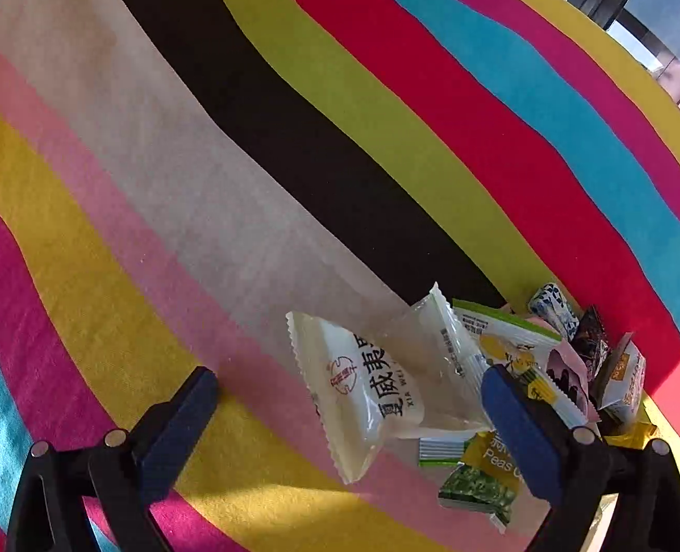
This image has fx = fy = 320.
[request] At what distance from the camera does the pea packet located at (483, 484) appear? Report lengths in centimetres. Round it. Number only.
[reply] 9
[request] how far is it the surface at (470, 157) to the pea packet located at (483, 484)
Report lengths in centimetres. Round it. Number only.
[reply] 17
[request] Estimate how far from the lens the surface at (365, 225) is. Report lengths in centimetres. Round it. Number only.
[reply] 15
